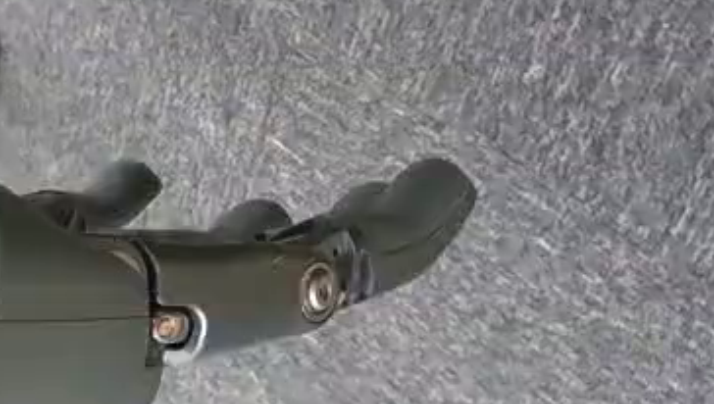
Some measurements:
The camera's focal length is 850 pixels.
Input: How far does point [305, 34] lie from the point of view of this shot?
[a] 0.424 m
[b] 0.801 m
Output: b
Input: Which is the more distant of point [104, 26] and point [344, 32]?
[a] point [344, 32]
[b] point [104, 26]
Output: b
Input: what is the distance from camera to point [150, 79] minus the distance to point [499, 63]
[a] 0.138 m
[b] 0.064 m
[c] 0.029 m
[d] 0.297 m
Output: d
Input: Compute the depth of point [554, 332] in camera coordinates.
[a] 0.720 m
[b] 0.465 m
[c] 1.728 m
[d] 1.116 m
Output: a
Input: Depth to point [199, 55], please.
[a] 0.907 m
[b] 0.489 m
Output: a
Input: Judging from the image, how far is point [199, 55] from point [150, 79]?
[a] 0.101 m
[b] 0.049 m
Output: a
